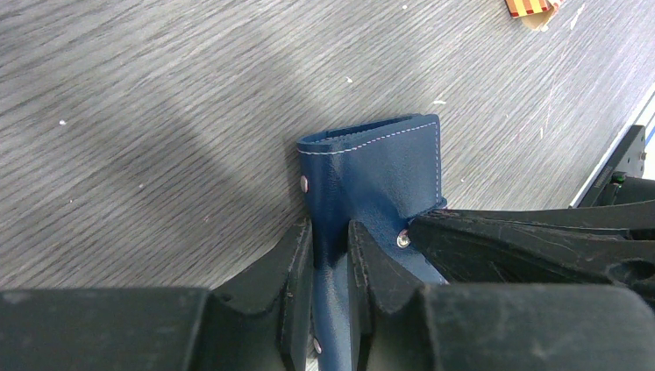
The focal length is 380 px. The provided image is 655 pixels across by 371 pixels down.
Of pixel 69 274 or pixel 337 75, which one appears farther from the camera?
pixel 337 75

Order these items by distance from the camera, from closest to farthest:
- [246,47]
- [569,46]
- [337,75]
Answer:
[246,47], [337,75], [569,46]

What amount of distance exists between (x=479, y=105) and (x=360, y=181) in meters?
0.112

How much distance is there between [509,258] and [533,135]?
0.177 m

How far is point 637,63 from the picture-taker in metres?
0.372

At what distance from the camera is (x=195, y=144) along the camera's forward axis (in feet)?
0.399

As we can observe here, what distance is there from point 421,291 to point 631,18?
1.440ft

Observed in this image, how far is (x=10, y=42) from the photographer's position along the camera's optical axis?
0.296ft

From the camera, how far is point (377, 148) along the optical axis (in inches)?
5.72

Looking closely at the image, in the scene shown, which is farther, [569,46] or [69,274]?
[569,46]

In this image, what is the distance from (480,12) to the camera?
7.83 inches

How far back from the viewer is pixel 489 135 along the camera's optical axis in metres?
0.227

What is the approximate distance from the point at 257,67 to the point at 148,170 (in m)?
0.049

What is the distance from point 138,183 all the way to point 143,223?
0.012 m

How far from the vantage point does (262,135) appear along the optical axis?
0.135 m

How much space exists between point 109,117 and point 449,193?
0.170m

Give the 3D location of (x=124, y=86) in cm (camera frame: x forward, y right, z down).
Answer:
(10.6, -5.7, -2.8)

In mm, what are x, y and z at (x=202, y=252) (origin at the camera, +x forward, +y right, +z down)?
(130, -42, 23)

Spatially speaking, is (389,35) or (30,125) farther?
(389,35)

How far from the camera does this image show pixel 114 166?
0.356ft

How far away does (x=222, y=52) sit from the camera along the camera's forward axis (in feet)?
0.397

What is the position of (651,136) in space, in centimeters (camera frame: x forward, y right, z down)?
(44.2, 38.8, -5.9)

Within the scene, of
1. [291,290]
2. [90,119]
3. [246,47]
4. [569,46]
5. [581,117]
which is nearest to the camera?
[291,290]
